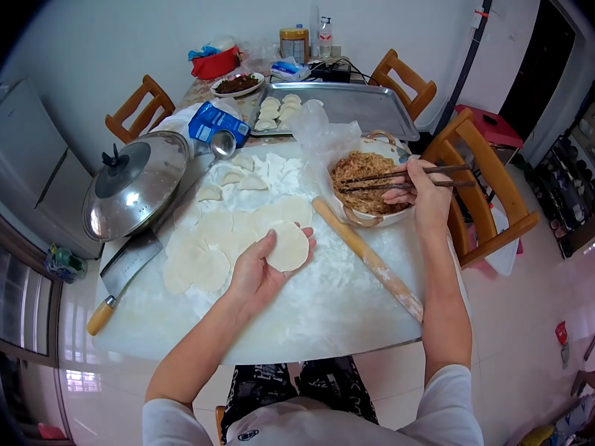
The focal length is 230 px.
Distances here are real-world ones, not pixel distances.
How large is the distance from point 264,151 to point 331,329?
1.340 feet

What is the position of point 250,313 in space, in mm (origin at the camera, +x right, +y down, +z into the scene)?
(-65, 121, 288)

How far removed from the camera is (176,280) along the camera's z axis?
1.183 ft

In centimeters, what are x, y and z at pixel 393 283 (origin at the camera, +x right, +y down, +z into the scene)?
(14.9, 9.4, 32.4)

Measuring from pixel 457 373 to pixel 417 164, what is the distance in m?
0.301

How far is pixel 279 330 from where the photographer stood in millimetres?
319

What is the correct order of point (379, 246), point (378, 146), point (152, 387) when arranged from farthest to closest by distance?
point (378, 146), point (379, 246), point (152, 387)

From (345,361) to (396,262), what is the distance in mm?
345

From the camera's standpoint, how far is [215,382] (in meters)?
1.043

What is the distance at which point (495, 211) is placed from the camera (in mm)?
965

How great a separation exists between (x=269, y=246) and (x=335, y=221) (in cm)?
12.8

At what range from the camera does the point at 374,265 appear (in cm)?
34.4

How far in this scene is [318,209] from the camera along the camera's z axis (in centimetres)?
41.4

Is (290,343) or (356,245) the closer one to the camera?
(290,343)

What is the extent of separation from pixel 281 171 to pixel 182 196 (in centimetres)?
22.6

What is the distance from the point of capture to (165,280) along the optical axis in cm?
36.1

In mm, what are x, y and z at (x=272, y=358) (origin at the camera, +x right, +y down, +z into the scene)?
(-40, 199, 295)

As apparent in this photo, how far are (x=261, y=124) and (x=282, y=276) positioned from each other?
17.34 inches

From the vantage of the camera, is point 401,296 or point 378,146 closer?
point 401,296

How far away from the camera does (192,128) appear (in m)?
0.479

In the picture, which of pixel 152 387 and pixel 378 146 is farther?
pixel 378 146

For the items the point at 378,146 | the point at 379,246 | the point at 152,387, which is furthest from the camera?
the point at 378,146

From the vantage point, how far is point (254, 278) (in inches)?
11.33
